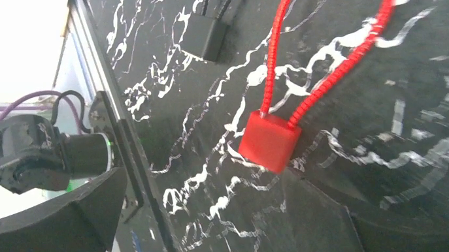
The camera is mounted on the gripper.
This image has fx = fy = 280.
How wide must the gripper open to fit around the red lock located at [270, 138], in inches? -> 1.3
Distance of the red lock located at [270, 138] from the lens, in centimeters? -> 18.1
